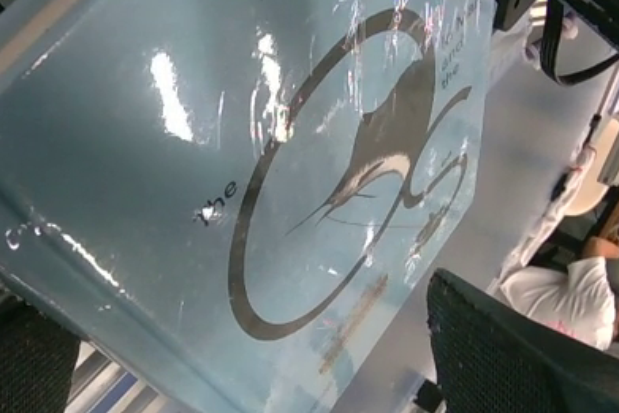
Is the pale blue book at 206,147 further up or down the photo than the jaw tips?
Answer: Up.
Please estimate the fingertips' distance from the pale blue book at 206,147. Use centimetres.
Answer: 4.8cm.
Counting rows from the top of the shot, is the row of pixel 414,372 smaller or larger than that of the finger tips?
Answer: Larger.
